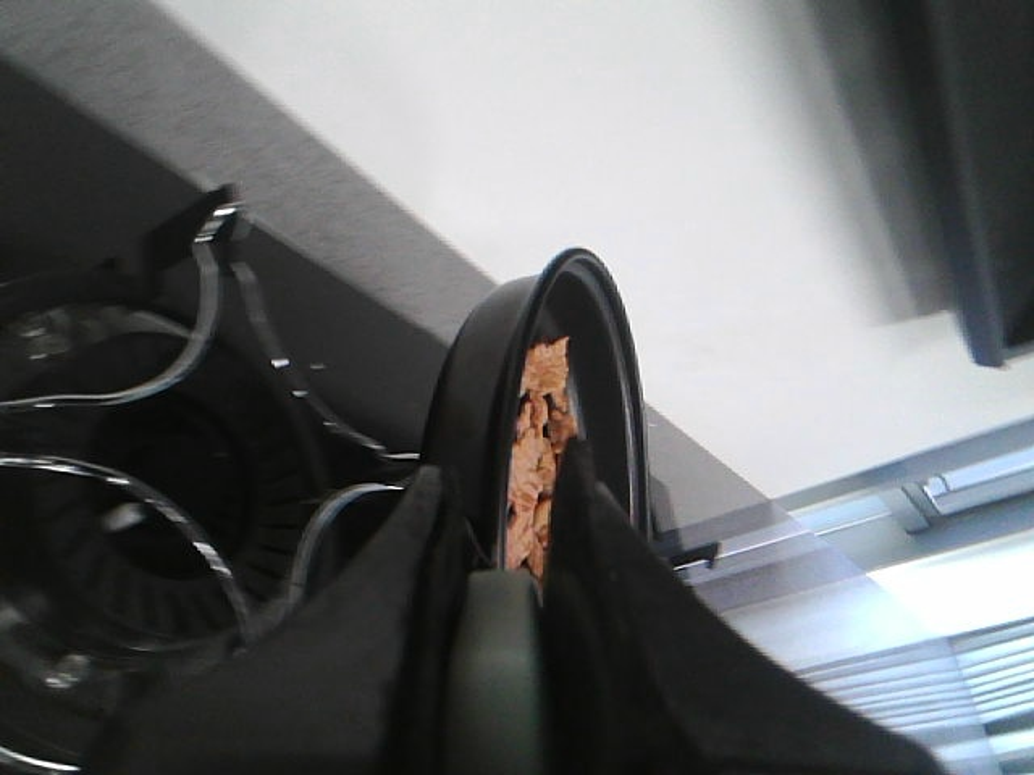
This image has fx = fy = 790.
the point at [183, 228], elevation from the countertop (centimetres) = 5
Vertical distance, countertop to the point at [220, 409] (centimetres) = 4
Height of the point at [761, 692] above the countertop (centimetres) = 25
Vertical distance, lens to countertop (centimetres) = 27
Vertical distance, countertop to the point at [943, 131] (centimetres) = 32
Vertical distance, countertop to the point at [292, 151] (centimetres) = 0
